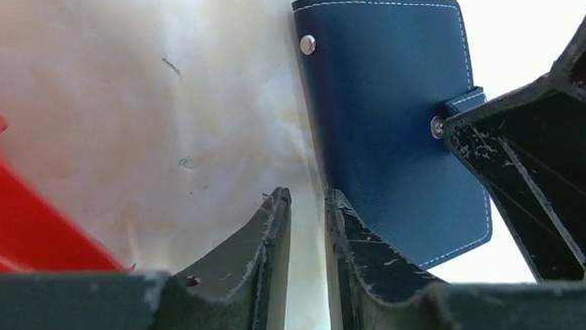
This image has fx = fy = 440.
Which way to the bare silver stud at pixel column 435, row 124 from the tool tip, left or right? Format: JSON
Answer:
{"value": "right"}
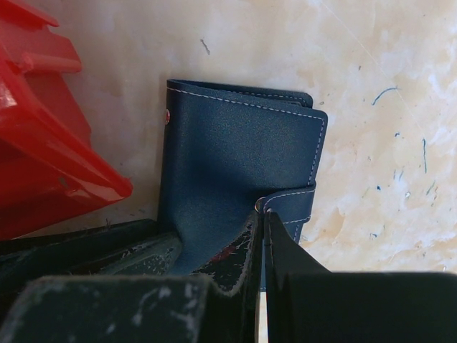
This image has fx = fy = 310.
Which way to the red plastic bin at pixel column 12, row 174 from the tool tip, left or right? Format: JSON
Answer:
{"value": "left"}
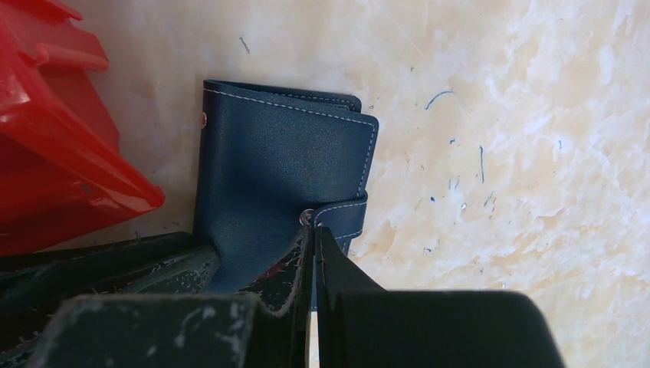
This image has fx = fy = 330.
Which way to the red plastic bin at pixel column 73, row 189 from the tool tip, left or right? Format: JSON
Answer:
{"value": "left"}
